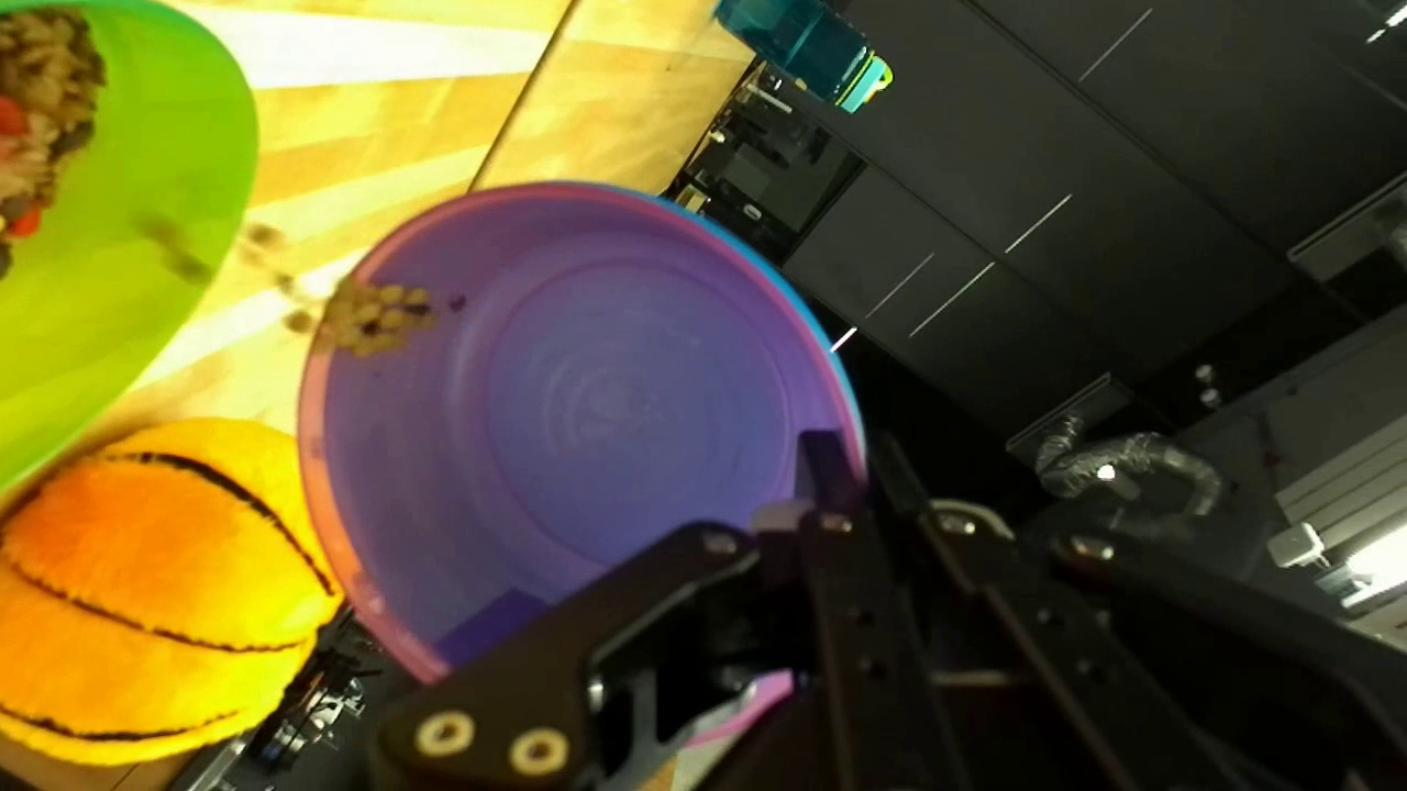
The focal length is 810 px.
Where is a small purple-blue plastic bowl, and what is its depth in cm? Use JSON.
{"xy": [584, 419], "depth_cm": 19.7}
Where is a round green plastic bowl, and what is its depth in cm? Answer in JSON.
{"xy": [100, 298], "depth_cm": 19.0}
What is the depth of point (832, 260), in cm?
586.5
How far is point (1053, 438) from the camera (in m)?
6.177
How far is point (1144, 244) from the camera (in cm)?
505.7
